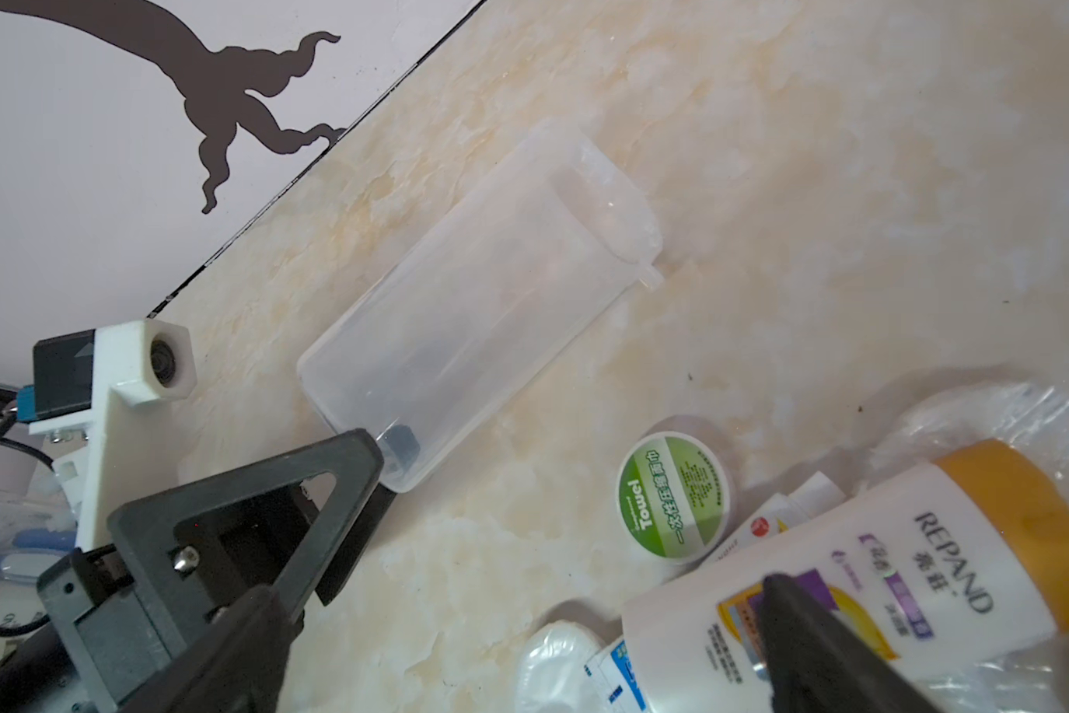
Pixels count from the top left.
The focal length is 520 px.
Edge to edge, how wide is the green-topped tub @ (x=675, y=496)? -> 47mm
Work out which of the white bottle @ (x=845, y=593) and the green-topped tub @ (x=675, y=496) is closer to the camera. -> the white bottle
